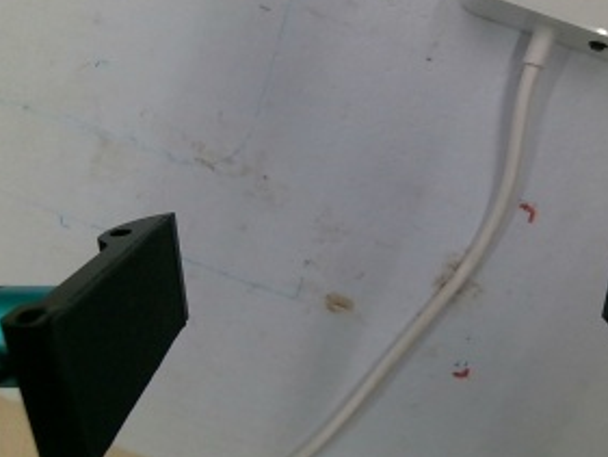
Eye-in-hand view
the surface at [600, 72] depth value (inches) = 8.5
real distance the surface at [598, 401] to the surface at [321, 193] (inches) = 7.5
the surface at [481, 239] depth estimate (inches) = 9.3
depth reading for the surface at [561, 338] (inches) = 9.5
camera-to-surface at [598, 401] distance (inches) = 9.6
